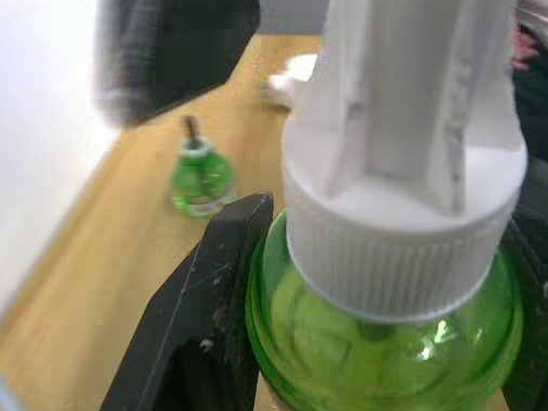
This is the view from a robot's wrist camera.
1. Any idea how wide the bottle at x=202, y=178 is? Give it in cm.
3.9 cm
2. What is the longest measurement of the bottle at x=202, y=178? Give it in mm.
58 mm
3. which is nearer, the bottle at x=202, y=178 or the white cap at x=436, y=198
the white cap
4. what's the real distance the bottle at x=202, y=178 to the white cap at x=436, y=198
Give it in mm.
275 mm
